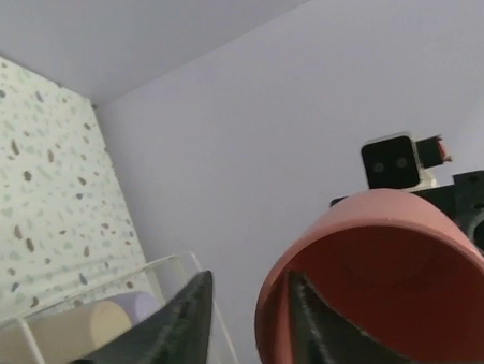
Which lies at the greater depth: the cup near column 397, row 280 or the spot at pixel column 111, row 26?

The spot at pixel column 111, row 26.

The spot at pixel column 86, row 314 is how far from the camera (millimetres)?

369 mm.

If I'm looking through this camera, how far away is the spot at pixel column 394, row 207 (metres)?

0.141 m.

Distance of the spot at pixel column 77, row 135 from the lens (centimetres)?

81.8 cm.

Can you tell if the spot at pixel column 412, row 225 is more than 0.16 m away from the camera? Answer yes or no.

No.

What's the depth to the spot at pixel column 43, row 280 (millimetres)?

575 mm.

